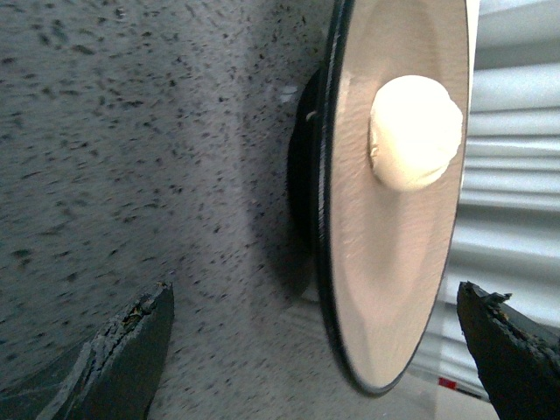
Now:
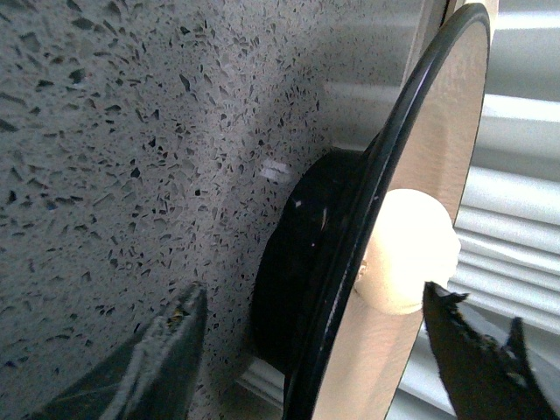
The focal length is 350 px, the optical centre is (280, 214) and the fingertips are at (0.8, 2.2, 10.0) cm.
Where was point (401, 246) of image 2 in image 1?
[402, 123]
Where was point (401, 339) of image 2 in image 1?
[441, 213]
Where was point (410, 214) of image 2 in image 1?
[406, 96]
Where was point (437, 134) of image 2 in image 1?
[423, 22]
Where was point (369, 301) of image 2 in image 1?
[390, 182]
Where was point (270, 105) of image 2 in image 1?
[261, 23]
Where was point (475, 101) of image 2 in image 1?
out of view
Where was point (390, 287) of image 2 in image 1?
[401, 161]
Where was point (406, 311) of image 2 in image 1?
[427, 180]
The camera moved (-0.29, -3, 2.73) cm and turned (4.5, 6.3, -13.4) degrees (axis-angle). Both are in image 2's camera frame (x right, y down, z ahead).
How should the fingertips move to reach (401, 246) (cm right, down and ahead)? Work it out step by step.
Same point in image 1: (402, 123)
Lens distortion: small
Without the rotation = (402, 123) rotated by (-4.5, -6.3, 13.4) degrees = (373, 179)
Disparity in y = 179 - 246 = -67 px
Pixels from centre = 179 - 214 = -35 px
Depth = (focal length * move down - pixels from centre * move ahead) / disparity = (350 * (-3) - (-35) * 2.73) / (-67) = (-1050 - (-95.55)) / (-67) = -954.45 / (-67) = 14.2 cm
Right of the camera = (x - centre x) * depth / focal length = (401 - 280) * 14.2 / 350 = 4.9 cm
Down from the camera = (y - centre y) * depth / focal length = (246 - 214) * 14.2 / 350 = 1.3 cm
Offset = (right, down, depth) - fingertips = (4.9, 1.3, 14.2) - (0.8, 2.2, 10.0) = (4.1, -0.9, 4.2) cm
Is that point where the fingertips would close? no
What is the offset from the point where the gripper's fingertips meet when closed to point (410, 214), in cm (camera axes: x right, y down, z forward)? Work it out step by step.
Same point in image 1: (406, 96)
Lens distortion: small
Without the rotation = (406, 96) rotated by (-4.5, -6.3, 13.4) degrees = (382, 155)
Disparity in y = 155 - 214 = -59 px
Pixels from centre = 155 - 214 = -59 px
Depth = (focal length * move down - pixels from centre * move ahead) / disparity = (350 * (-3) - (-59) * 2.73) / (-59) = (-1050 - (-161.07)) / (-59) = -888.93 / (-59) = 15.1 cm
Right of the camera = (x - centre x) * depth / focal length = (410 - 280) * 15.1 / 350 = 5.6 cm
Down from the camera = (y - centre y) * depth / focal length = (214 - 214) * 15.1 / 350 = 0.0 cm
Offset = (right, down, depth) - fingertips = (5.6, 0.0, 15.1) - (0.8, 2.2, 10.0) = (4.8, -2.2, 5.1) cm
Is that point where the fingertips would close? no
